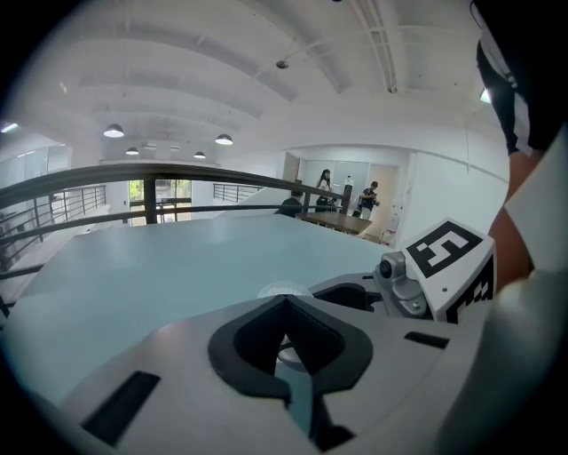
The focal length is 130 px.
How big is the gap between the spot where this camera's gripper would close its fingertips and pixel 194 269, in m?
0.265

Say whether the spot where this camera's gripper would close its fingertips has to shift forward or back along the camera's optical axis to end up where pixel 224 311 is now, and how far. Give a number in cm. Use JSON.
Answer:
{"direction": "back", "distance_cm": 3.8}

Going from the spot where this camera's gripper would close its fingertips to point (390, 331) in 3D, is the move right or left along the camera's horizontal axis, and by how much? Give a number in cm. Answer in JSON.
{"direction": "right", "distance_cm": 3.9}

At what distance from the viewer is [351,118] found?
2.272 meters

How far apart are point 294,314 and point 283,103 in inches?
180.64

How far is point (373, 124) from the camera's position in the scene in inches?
80.83

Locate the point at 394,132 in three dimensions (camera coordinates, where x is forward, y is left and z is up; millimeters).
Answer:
(1846, -2143, 1862)

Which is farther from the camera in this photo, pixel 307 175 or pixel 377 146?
pixel 307 175

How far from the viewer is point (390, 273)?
0.103 meters

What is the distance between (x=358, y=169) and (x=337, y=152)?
0.922 meters

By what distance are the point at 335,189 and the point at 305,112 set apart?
2.626 metres

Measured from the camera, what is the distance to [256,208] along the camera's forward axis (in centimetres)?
102.2

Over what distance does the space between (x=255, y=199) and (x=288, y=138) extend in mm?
2111

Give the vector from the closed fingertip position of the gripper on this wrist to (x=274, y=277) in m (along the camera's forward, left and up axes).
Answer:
(0.179, 0.030, -0.057)

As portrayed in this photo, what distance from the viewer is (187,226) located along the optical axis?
1.690 feet

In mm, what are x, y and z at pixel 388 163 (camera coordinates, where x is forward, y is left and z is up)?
(3211, -3113, 1959)

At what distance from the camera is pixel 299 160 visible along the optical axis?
464.3cm

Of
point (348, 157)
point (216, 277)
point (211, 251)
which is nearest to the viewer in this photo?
point (216, 277)

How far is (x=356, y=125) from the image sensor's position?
226.0 centimetres

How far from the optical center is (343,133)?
2.456 m

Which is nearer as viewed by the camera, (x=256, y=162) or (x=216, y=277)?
(x=216, y=277)

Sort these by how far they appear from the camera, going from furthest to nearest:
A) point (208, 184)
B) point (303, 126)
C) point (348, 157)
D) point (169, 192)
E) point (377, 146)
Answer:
point (208, 184)
point (169, 192)
point (348, 157)
point (303, 126)
point (377, 146)

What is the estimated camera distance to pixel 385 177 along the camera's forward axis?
3414 mm

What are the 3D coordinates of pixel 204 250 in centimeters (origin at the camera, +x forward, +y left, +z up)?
(35.4, 23.2, -6.4)

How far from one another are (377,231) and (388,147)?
2593mm

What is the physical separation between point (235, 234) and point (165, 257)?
10.67 inches

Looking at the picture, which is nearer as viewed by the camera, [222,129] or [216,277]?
[216,277]
